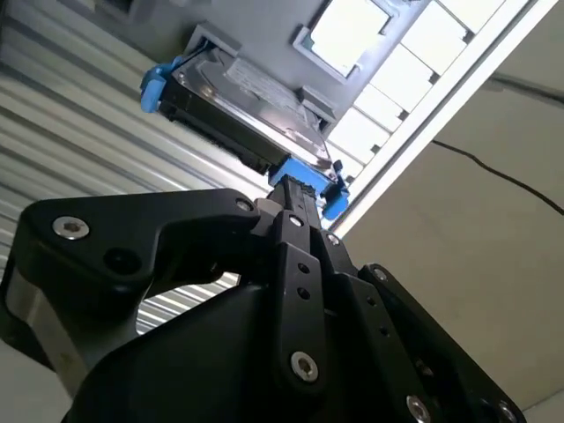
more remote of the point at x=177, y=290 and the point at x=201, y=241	the point at x=177, y=290
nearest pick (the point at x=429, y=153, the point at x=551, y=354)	the point at x=429, y=153
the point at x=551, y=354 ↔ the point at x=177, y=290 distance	2236mm
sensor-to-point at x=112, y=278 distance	63mm
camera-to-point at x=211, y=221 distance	94mm
